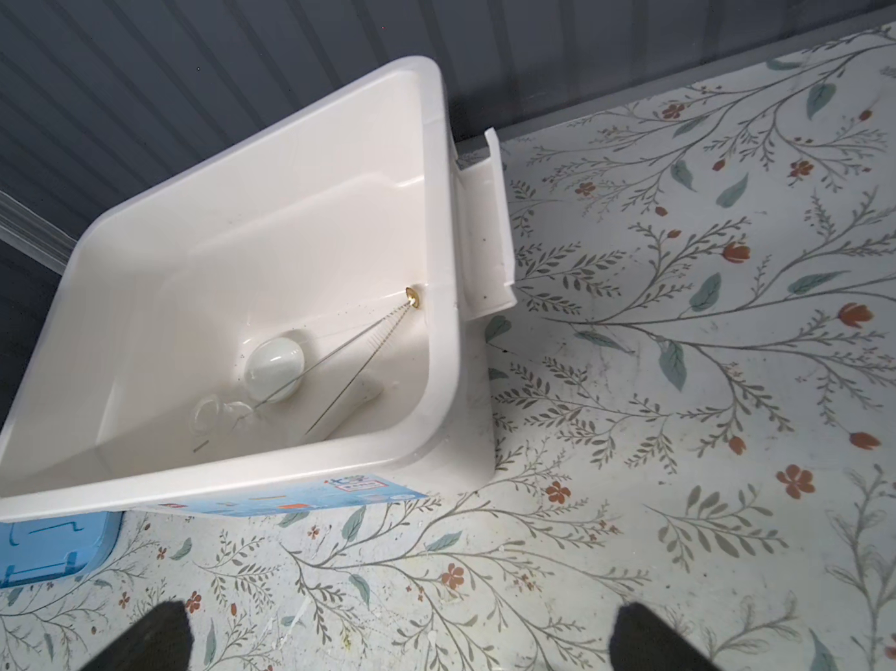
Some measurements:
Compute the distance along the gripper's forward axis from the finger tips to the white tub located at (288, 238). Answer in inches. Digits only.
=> 12.5
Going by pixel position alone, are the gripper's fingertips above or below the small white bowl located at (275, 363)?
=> below
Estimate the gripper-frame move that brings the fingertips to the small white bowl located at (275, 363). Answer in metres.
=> left by 0.120, then down by 0.094, then forward by 0.331
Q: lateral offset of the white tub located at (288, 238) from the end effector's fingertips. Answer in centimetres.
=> left by 9.1
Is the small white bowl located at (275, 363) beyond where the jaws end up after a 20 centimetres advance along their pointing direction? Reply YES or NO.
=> YES
